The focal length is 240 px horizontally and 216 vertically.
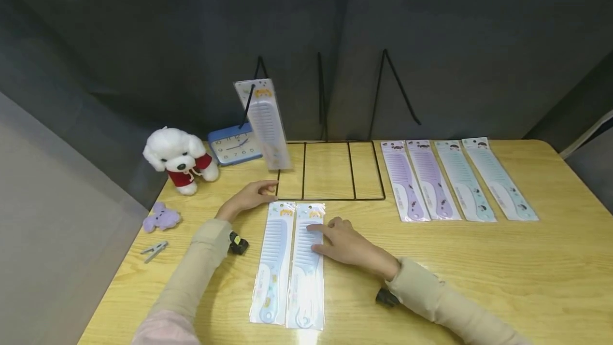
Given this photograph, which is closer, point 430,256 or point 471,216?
point 430,256

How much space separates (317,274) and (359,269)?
0.254 ft

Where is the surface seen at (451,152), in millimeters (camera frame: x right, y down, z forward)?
(378, -59, 631)

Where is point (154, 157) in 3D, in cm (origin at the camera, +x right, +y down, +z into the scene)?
(-31.3, -3.3, 47.7)

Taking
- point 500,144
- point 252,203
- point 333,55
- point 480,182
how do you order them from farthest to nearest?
1. point 500,144
2. point 480,182
3. point 252,203
4. point 333,55

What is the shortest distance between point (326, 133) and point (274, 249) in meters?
0.359

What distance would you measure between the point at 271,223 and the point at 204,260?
0.540 ft

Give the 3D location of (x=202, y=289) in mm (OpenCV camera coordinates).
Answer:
(-170, 212, 380)

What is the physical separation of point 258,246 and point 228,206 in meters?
0.112

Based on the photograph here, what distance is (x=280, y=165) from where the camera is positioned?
57.1cm

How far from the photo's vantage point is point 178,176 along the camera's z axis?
55.2cm

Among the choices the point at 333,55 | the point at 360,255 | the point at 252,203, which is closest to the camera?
the point at 360,255

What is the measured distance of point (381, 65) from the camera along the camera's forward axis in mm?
461

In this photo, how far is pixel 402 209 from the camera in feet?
1.720

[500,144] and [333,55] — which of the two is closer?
[333,55]

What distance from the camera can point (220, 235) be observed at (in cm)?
41.9

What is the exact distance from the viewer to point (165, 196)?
59.4cm

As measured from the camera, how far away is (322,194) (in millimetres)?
563

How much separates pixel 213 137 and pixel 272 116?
0.703ft

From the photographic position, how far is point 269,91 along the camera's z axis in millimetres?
414

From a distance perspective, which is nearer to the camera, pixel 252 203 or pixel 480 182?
pixel 252 203

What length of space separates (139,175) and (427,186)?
673 mm

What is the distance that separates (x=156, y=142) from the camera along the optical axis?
1.536 ft
